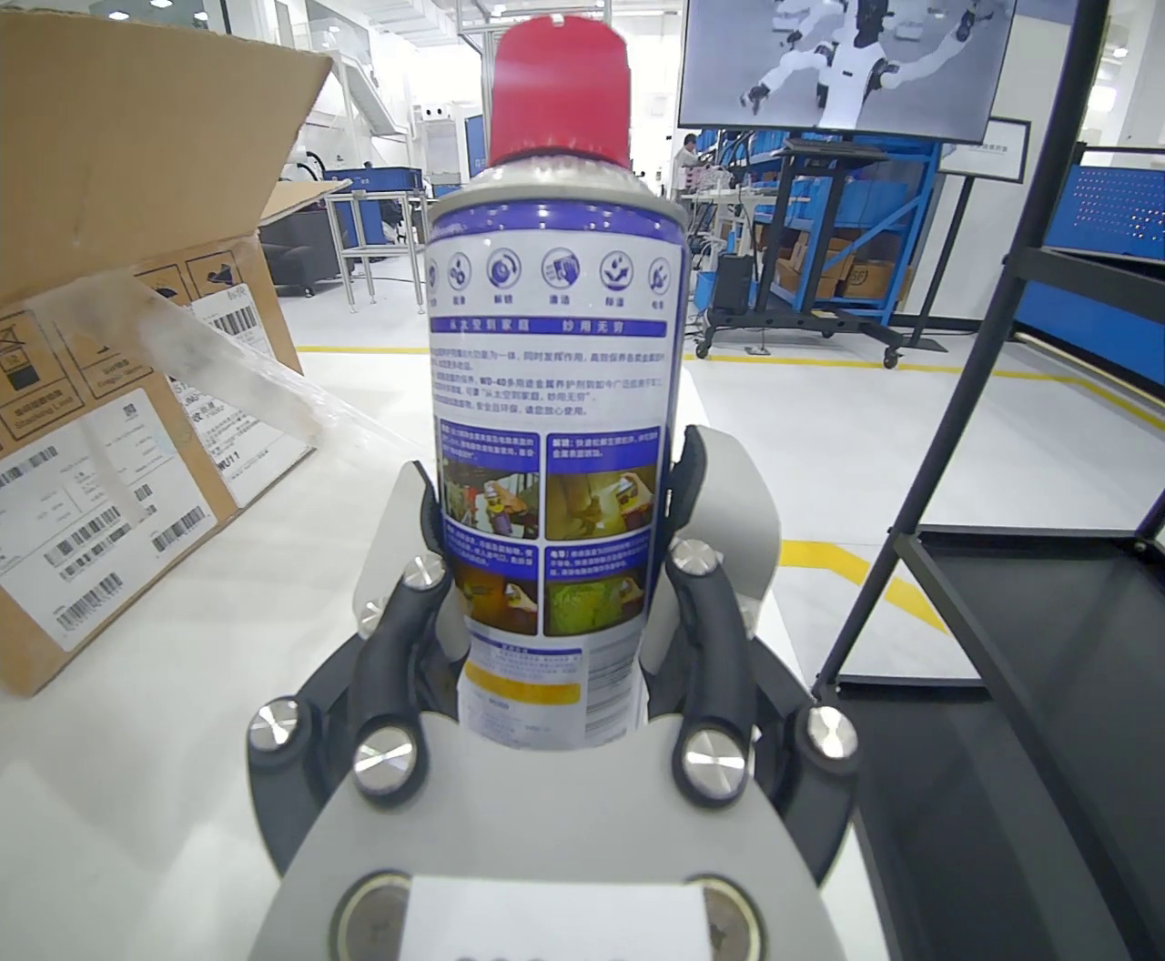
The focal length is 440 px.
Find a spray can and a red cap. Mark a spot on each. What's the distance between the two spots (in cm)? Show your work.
Spray can: at (556, 265), depth: about 7.8 cm
Red cap: at (560, 78), depth: about 8.3 cm
Gap in the image plane: about 4.2 cm
Depth gap = 8.3 - 7.8 = 0.5 cm
Straight-line distance = sqrt(gap in the image plane^2 + depth gap^2) = sqrt(4.2^2 + 0.5^2) = 4.2 cm
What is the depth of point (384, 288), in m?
4.007
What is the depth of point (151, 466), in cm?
22.8
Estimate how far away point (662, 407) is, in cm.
9.3
